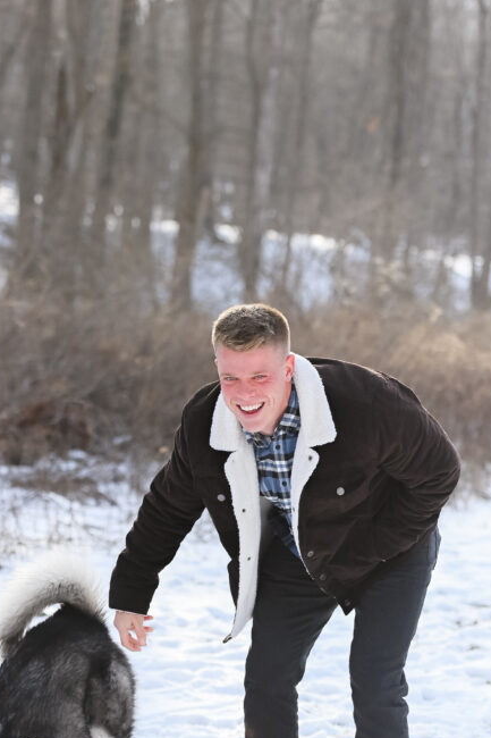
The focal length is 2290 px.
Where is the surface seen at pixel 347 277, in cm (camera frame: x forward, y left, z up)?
(3178, -141, 126)

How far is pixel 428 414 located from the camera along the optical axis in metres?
6.98

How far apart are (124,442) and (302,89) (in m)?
36.8

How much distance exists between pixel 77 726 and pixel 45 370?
40.1ft

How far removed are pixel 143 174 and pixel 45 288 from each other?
38.8 m

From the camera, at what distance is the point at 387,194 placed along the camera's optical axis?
35328 millimetres

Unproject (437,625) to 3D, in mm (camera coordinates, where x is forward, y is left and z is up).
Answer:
(13904, -1166, -1555)

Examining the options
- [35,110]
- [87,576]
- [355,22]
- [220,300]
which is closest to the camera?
[87,576]

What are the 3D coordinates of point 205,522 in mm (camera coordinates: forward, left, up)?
(18082, 314, -1215)

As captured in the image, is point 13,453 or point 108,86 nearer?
point 13,453

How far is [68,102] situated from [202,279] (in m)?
19.1

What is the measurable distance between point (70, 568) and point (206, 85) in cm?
4774

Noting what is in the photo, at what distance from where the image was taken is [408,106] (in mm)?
38410

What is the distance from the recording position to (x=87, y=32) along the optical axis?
99.9 feet

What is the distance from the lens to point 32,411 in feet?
63.3

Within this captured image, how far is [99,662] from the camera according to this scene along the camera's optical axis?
8173mm

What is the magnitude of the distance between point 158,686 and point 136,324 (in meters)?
11.7

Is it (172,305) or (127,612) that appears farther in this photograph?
(172,305)

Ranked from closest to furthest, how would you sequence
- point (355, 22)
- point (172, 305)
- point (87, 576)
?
point (87, 576) < point (172, 305) < point (355, 22)

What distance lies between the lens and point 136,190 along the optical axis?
161 feet

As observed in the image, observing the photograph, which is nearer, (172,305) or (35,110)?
(172,305)

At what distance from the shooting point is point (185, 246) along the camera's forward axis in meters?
34.0

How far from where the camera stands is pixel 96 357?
69.7 ft
